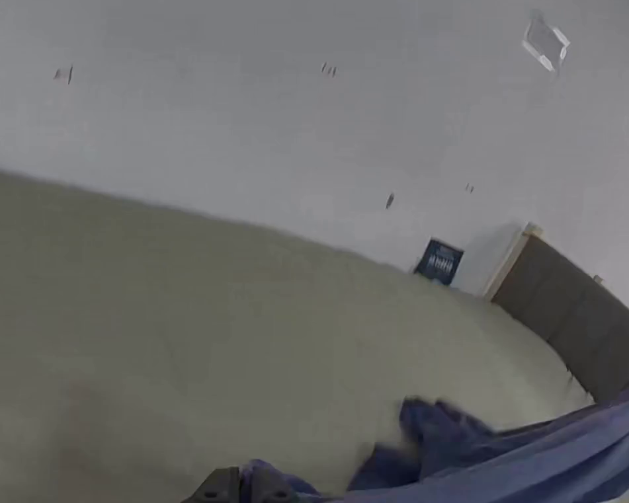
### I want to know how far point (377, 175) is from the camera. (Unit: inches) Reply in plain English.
The distance from the camera to point (377, 175) is 44.0 inches.

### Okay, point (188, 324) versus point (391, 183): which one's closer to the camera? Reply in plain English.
Between point (188, 324) and point (391, 183), the one closer to the camera is point (188, 324).

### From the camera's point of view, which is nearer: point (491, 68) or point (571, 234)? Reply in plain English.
Between point (491, 68) and point (571, 234), the one that comes first in depth is point (491, 68).

